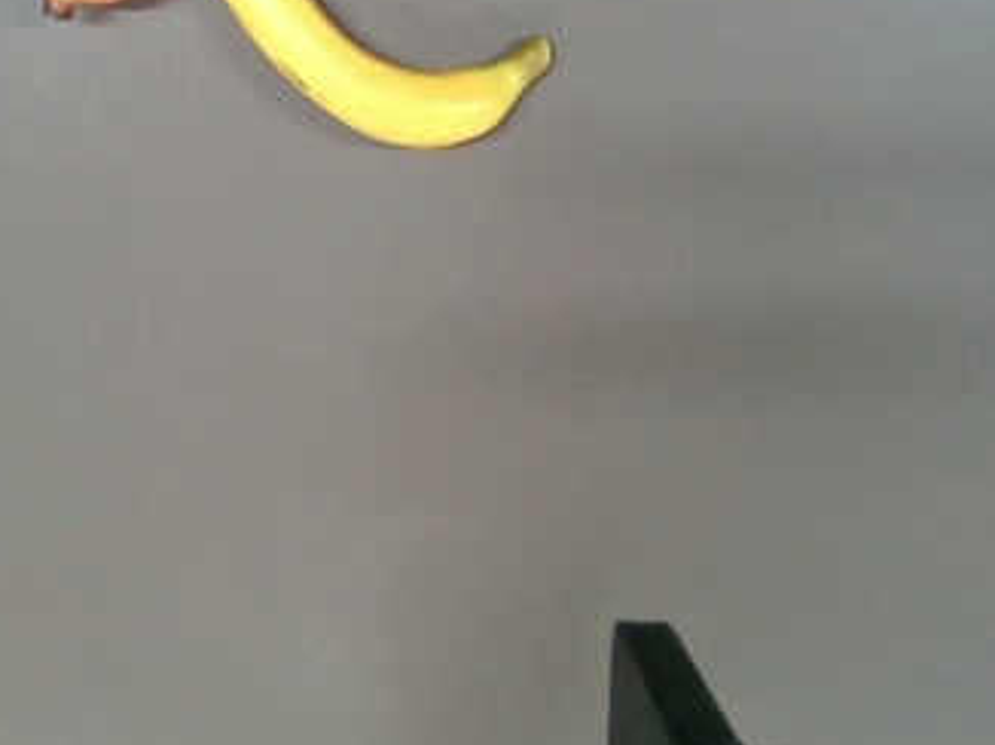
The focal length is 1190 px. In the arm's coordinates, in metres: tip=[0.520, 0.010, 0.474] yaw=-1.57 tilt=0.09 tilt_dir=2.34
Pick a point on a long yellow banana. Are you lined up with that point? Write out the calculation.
Long yellow banana: at (392, 102)
Going straight down, the gripper lands at: (377, 214)
Error right in the image ≈ 0.010 m
Error up in the image ≈ 0.062 m
Image right, in the arm's axes = (cos(yaw), sin(yaw)) = (cos(-1.57), sin(-1.57)) = (0.001, -1.000)
Image up, in the arm's axes = (-sin(yaw), cos(yaw)) = (1.000, 0.001)
Move = error right × image right + error up × image up = 0.010 × (0.001, -1.000) + 0.062 × (1.000, 0.001) = (0.062, -0.010) m
New position = tip + move = (0.520, 0.010) + (0.062, -0.010) = (0.582, 0.000) m
Length of the move = √(0.062² + (-0.010)²) = 0.063 m
Lined up (within 0.02 m)? 0.063 ≥ 0.02, so no
